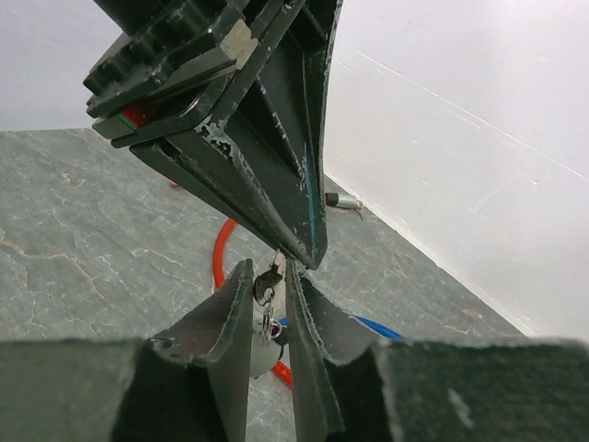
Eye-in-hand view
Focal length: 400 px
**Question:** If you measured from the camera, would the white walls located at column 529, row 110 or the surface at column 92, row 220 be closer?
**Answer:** the surface at column 92, row 220

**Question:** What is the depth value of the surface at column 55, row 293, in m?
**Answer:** around 0.387m

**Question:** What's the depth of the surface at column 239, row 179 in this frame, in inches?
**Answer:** around 4.5in

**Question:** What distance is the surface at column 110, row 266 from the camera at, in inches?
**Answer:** around 17.3in

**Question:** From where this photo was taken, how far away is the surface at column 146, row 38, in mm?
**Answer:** around 94mm

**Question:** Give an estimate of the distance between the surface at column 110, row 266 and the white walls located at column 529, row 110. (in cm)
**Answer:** around 60.5cm

